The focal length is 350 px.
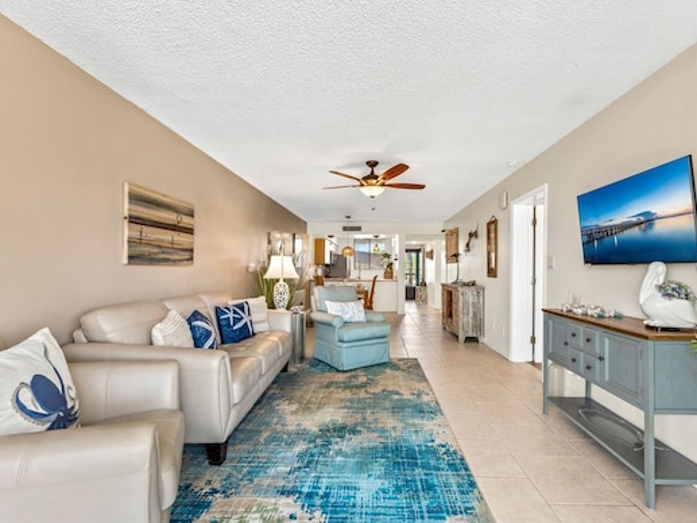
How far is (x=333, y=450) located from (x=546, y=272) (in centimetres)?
267

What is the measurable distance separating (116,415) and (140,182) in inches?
71.9

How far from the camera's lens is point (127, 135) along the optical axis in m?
2.76

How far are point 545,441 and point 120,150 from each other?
3.69m

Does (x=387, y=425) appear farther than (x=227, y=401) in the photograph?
Yes

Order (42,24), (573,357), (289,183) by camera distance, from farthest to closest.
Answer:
(289,183) → (573,357) → (42,24)

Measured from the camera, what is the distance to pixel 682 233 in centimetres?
185

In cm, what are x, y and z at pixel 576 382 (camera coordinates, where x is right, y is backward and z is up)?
(207, -303, -109)

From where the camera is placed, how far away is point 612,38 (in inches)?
71.4

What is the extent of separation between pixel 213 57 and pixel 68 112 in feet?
3.08

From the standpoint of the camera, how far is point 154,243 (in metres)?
3.05

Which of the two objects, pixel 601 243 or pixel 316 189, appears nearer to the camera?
pixel 601 243

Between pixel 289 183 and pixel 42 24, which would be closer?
pixel 42 24

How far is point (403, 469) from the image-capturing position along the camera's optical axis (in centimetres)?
207

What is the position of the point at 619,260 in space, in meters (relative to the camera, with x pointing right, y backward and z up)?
(1.88, -2.32, 0.00)

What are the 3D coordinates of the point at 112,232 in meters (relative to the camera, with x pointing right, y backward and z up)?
(-1.65, -2.62, 0.20)

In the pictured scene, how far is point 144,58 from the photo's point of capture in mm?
2185

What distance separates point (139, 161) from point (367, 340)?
288 cm

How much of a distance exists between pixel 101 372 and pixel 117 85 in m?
1.89

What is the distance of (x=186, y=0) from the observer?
5.55 ft

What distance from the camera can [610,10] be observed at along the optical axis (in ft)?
5.31

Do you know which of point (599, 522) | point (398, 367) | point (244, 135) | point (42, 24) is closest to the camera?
point (599, 522)

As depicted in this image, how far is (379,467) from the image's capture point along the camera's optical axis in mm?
2114
